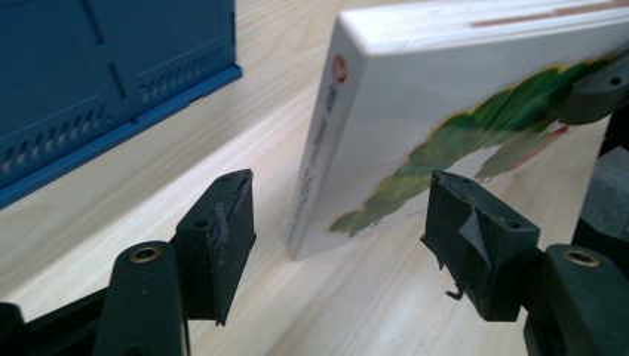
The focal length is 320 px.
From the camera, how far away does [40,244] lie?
15.4 cm

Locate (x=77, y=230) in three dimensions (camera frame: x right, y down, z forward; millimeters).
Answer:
(-118, 26, 160)

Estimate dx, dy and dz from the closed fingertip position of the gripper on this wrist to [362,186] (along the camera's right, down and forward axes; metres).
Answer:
(0.010, -0.004, 0.015)

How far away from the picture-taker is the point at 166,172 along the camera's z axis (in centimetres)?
18.6

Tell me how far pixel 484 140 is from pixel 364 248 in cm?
8.4

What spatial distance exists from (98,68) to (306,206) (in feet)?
0.414

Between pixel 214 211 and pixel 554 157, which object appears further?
pixel 554 157

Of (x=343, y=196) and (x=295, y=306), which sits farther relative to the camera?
(x=295, y=306)

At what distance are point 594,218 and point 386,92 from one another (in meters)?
1.333

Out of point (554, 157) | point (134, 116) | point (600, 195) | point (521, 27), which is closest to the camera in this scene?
point (521, 27)

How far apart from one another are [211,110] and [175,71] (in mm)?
32

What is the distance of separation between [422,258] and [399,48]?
0.139 metres

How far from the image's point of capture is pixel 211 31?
20.0 centimetres

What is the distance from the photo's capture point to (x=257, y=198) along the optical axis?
0.188 meters

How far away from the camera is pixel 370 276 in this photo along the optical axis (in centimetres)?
17.4

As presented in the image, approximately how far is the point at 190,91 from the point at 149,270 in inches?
7.01

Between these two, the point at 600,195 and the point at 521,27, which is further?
the point at 600,195

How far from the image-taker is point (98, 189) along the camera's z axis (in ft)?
0.571

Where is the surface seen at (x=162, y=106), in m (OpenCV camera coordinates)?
(-0.096, -0.046, 0.204)

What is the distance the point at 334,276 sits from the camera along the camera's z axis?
0.559ft

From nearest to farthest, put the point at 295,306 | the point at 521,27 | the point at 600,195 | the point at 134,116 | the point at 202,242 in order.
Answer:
the point at 202,242, the point at 521,27, the point at 295,306, the point at 134,116, the point at 600,195

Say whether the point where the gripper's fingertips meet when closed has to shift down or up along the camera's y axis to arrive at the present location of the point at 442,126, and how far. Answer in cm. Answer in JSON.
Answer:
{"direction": "up", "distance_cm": 2.6}

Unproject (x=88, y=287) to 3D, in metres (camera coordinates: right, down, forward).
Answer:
(-0.104, 0.050, 0.148)

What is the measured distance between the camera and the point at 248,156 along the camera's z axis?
20.3 cm

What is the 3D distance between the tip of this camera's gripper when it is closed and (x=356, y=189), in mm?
16

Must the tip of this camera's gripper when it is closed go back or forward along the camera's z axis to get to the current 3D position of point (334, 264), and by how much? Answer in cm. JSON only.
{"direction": "forward", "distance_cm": 6.1}

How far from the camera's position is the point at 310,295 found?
16.3 cm
